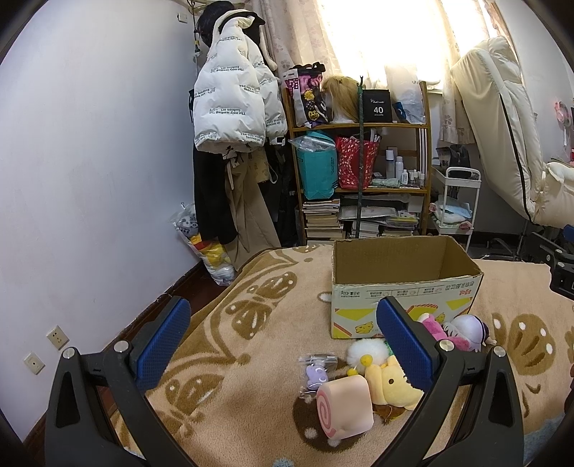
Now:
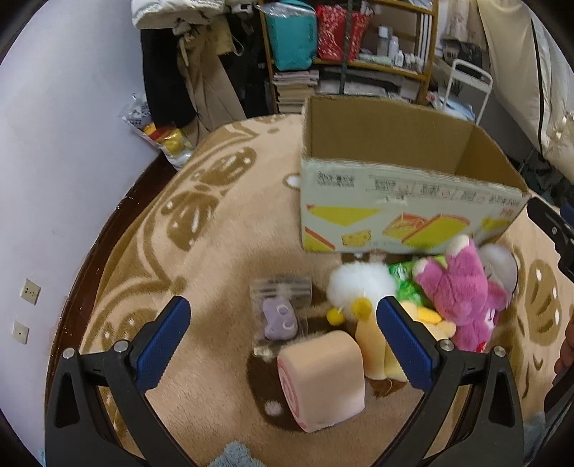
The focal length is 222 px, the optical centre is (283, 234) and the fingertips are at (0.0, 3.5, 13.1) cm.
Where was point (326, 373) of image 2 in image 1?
[347, 392]
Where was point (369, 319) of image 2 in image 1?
[372, 365]
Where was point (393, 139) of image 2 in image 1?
[390, 262]
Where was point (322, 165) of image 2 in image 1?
[343, 287]
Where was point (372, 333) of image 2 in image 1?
[374, 374]
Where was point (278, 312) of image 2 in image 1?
[316, 372]
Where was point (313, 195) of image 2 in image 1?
[338, 303]
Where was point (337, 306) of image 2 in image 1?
[353, 366]
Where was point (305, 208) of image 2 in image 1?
[333, 311]
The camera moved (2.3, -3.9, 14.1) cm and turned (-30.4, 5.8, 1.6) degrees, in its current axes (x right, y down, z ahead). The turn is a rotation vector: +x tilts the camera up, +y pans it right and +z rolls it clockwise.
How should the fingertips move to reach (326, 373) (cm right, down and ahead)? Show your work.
In image 1: (347, 392)
Lens distortion: too large to triangulate
Estimated depth ≈ 12.1 cm
Right of the camera ≈ 2.7 cm
Down from the camera ≈ 8.9 cm
Offset = (right, down, depth) - fingertips = (2.7, 8.9, 12.1) - (0.0, 3.5, 13.1) = (2.7, 5.4, -1.0) cm
Between the fingers? no
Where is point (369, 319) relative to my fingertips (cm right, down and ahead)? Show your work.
In image 1: (372, 365)
Lens distortion: too large to triangulate
Estimated depth ≈ 14.6 cm
Right of the camera ≈ 6.3 cm
Down from the camera ≈ 6.3 cm
Offset = (right, down, depth) - fingertips = (6.3, 6.3, 14.6) - (0.0, 3.5, 13.1) = (6.3, 2.8, 1.5) cm
Between the fingers? no
